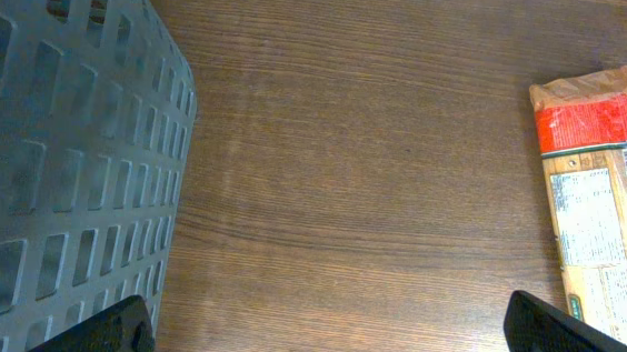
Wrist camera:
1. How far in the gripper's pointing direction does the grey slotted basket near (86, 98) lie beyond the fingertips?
10.8 centimeters
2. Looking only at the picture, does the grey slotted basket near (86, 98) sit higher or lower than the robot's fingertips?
higher
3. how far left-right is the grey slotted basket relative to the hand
left 12.1 centimeters
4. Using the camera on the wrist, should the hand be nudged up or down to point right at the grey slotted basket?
up
